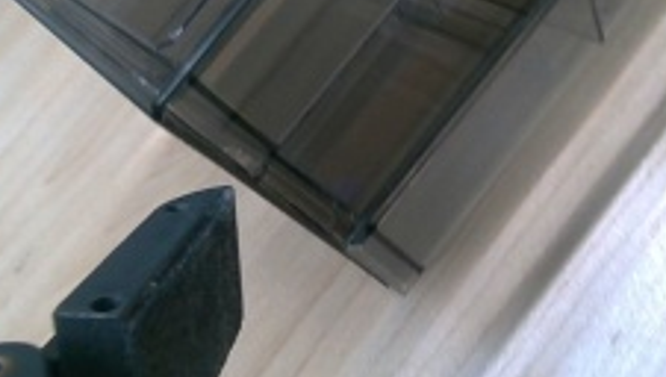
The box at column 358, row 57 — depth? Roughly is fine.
~6 in
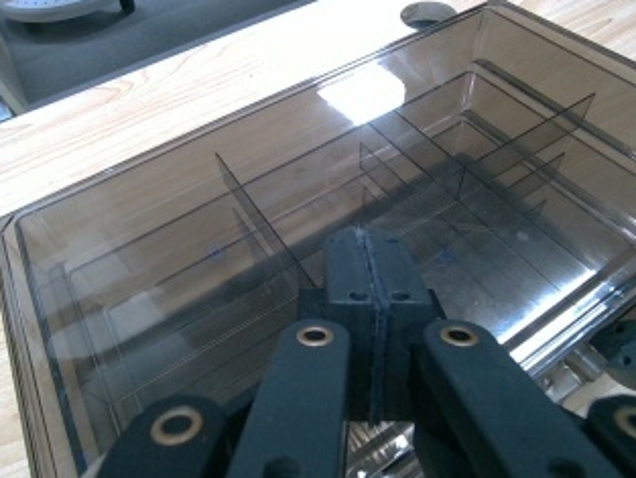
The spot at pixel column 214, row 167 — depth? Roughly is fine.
~7 in
